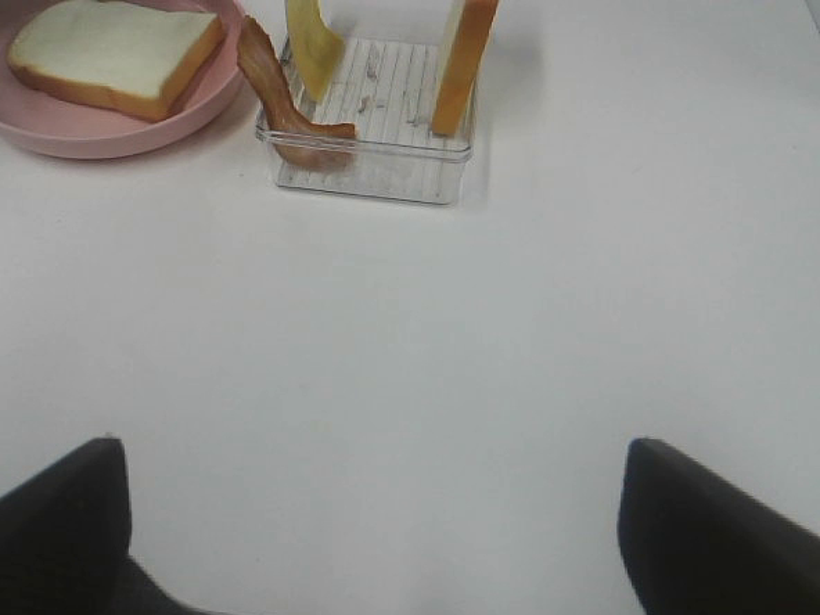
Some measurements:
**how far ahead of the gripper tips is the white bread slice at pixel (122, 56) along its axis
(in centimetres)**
41.0 cm

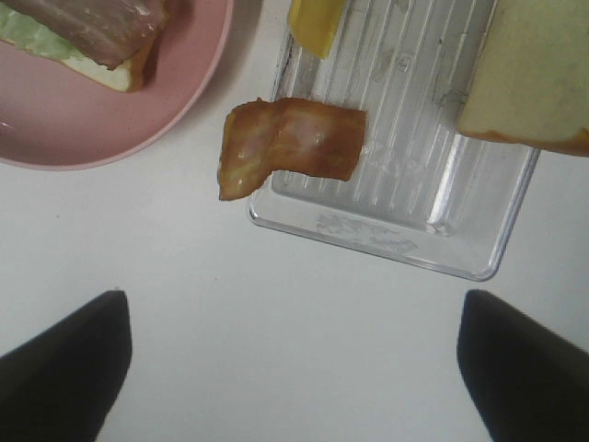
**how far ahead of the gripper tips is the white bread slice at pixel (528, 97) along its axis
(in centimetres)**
10.2 cm

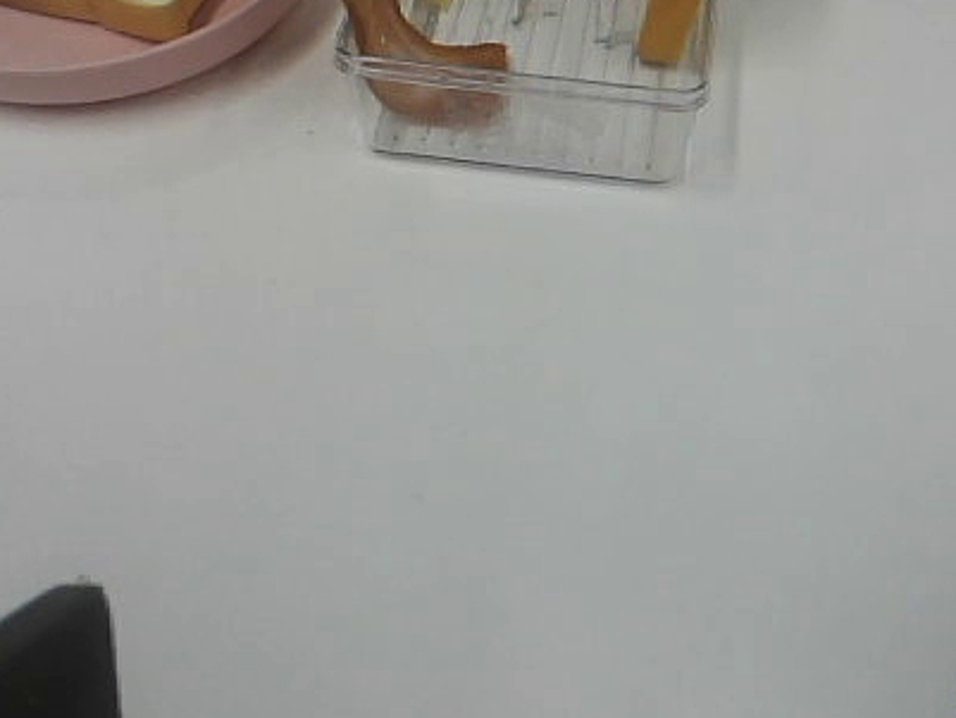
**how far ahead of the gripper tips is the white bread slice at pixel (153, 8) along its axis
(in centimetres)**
37.6 cm

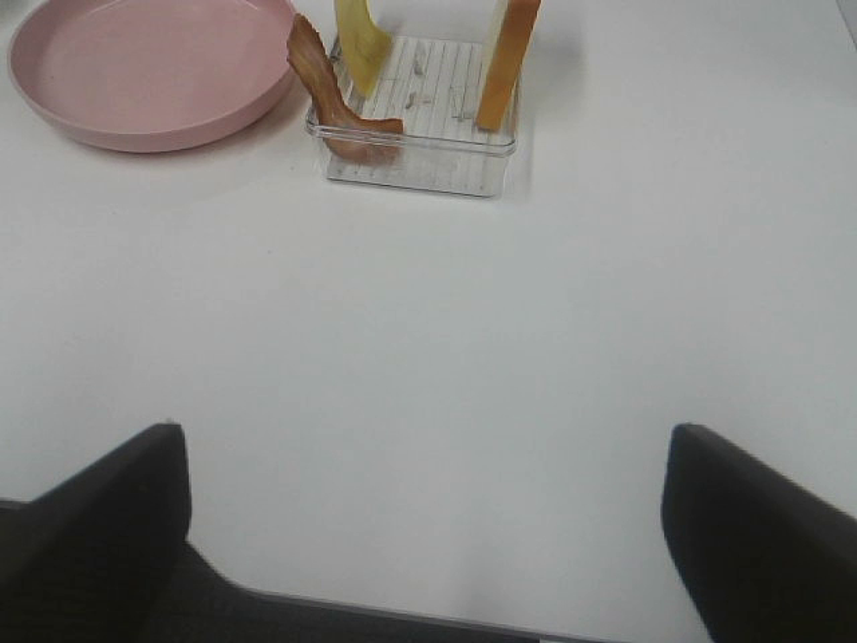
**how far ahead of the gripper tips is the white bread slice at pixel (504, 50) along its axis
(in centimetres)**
35.3 cm

